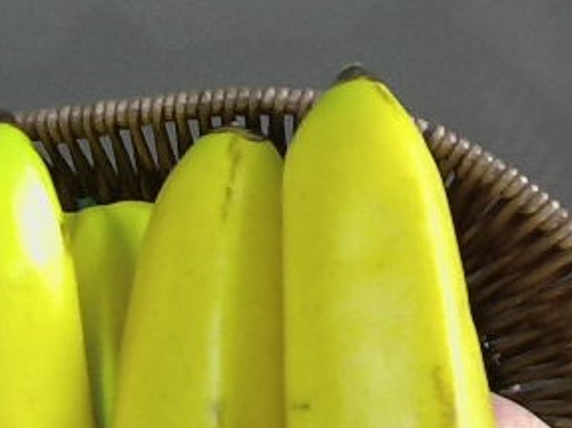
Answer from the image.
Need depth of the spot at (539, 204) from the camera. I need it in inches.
About 8.8 inches.
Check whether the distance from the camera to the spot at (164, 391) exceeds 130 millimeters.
Yep.
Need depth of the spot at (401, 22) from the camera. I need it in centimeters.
About 26.6 centimeters.
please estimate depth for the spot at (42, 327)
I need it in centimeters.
About 18.9 centimeters.
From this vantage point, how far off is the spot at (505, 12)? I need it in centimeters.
About 26.3 centimeters.
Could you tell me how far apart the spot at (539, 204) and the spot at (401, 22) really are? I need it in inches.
About 2.9 inches.
